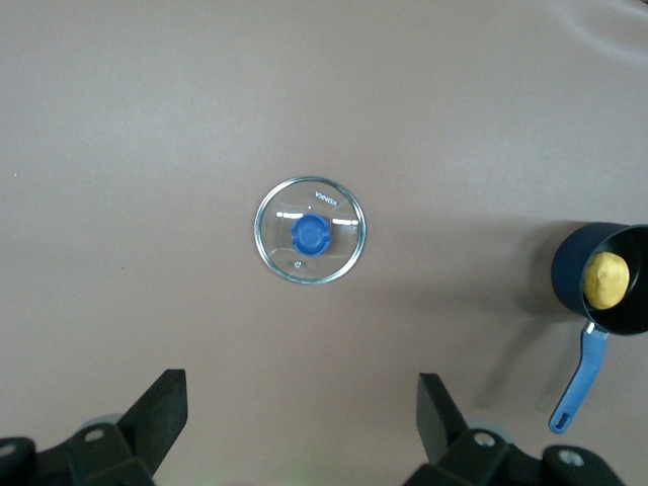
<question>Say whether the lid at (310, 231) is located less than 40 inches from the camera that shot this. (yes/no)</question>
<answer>Yes.</answer>
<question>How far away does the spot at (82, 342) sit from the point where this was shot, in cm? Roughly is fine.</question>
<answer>About 64 centimetres from the camera.</answer>
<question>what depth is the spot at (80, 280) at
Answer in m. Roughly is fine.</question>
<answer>That's 0.62 metres.</answer>
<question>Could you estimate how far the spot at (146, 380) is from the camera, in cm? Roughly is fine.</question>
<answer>Its depth is about 65 centimetres.</answer>
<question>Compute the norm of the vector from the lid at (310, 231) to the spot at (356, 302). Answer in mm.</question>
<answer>Around 156 millimetres, point to point.</answer>
